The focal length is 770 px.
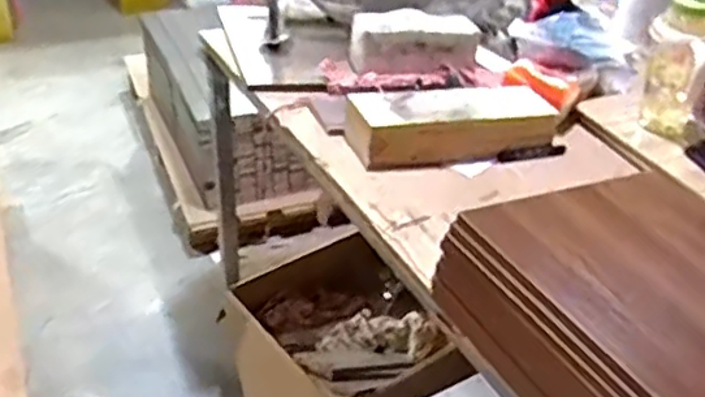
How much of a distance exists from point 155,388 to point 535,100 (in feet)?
3.983

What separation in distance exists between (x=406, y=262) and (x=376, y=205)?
136 millimetres

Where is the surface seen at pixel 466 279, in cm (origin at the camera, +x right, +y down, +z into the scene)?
(12.7, 9.0, 85.8)

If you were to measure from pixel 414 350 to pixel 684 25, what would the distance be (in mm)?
1065

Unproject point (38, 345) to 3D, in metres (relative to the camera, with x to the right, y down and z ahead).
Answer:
(-0.881, 0.414, 2.216)

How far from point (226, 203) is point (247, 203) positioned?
49.6 cm

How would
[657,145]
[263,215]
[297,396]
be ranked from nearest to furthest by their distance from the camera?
[657,145], [297,396], [263,215]

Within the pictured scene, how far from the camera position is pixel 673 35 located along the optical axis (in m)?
1.308

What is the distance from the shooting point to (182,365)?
2.046 metres

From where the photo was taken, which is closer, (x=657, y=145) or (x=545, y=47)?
(x=657, y=145)

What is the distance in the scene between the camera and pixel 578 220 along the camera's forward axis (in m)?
0.877

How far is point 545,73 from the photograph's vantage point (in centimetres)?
146.1

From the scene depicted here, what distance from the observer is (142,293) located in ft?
7.584

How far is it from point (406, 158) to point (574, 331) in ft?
1.840

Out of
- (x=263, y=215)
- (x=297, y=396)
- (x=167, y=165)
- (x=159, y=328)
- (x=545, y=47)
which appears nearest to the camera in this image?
(x=545, y=47)

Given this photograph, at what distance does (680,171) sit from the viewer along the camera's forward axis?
1.254 m

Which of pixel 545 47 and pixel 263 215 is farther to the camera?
pixel 263 215

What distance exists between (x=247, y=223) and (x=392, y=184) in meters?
1.384

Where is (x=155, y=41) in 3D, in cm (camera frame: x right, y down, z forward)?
(-71.3, -57.1, 284.8)

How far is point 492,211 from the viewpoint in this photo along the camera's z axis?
89.4cm

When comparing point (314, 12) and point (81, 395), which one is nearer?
point (314, 12)

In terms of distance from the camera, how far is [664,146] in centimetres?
129.1

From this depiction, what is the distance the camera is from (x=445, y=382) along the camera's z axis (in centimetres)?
182.7
